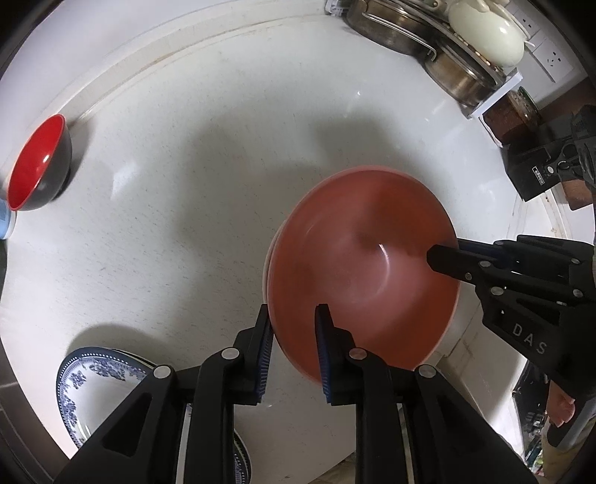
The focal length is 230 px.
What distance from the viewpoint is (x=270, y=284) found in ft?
0.345

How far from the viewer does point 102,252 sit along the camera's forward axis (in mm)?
161

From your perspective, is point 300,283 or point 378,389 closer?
point 378,389

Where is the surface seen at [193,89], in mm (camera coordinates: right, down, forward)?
(-125, -199, 206)

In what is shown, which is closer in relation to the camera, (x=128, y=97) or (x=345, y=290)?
(x=345, y=290)

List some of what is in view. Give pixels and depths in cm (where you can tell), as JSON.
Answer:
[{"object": "red-and-black bowl", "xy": [37, 164]}, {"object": "black box", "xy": [536, 167]}, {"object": "orange bowl", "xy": [365, 268], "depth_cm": 16.4}, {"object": "blue-and-white plate", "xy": [93, 376]}, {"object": "cream pot", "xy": [488, 33]}, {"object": "white counter", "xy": [186, 223], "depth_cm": 18.0}]

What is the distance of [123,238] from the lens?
0.550 ft

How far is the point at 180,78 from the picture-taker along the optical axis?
207 millimetres

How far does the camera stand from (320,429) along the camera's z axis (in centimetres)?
16.5

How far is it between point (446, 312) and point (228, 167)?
0.704 feet

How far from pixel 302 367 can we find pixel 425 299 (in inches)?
3.95

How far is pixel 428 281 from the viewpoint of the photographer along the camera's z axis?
0.144 meters

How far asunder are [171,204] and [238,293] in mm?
101

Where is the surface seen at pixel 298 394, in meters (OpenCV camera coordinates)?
(0.003, 0.121, 0.170)

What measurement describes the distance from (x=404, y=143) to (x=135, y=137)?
31.8 cm

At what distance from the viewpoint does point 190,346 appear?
0.163 meters

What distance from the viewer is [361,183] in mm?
129

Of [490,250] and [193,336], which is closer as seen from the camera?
[490,250]
